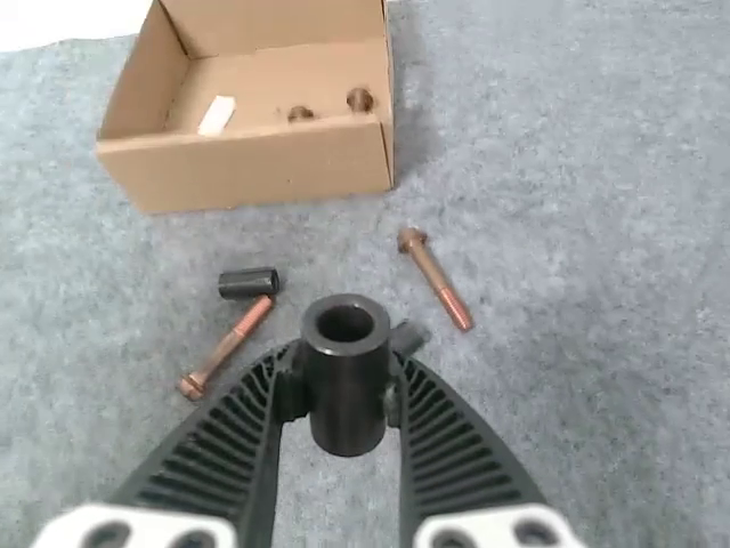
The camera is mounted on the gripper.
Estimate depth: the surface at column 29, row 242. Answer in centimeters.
The surface at column 29, row 242 sits about 38.3cm away.
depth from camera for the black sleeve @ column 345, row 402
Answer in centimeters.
The depth is 12.0cm.
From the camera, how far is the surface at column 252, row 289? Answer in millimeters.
About 319mm.
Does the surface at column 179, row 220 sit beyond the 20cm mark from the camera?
Yes.
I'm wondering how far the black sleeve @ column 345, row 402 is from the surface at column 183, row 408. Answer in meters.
About 0.214m, straight-line.
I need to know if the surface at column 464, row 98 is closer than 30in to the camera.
Yes.
